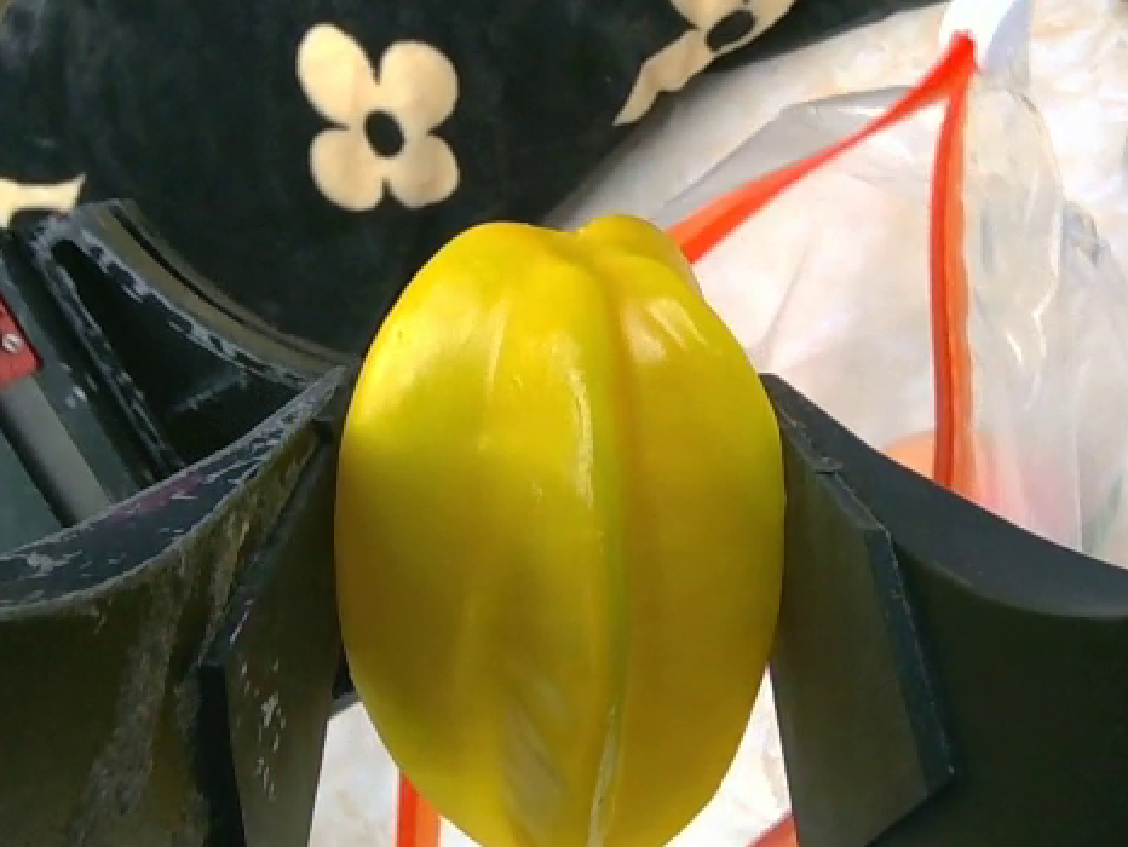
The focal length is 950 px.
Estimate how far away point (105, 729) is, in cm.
7.2
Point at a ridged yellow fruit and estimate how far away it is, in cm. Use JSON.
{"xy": [562, 519], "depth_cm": 10.3}
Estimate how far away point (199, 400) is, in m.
0.163
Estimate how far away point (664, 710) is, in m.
0.107
